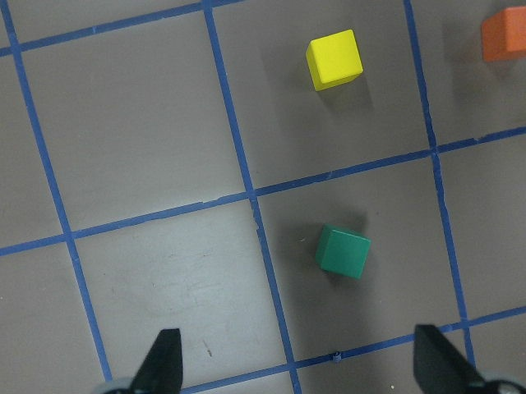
the block @ (x=333, y=57) up/down from approach axis (gripper frame) = Up: 18.5 centimetres
TCP to the block @ (x=333, y=57) along tool axis = 29.2 centimetres
hand lateral shift for the block @ (x=333, y=57) = Right: 6.2 centimetres
